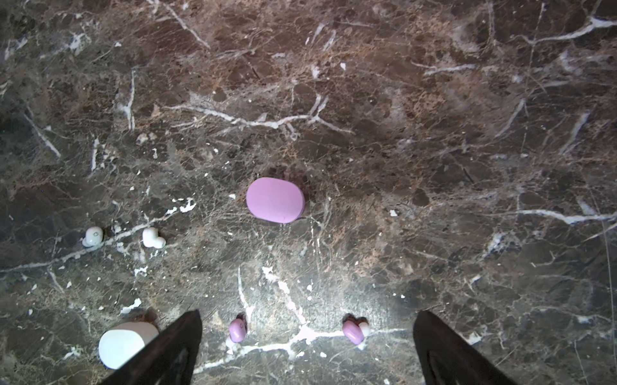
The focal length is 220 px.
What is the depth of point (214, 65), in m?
0.26
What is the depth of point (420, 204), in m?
0.22
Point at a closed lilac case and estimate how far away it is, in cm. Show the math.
Position in the image: (275, 199)
Edge pixels: (246, 194), (304, 206)
Span in the image = sqrt((304 - 246)^2 + (206 - 194)^2) = 59 px
Actual span: about 6.1 cm
Distance from the camera = focal length * actual span / span in the image = 220 * 6.1 / 59 = 22.7 cm
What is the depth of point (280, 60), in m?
0.25
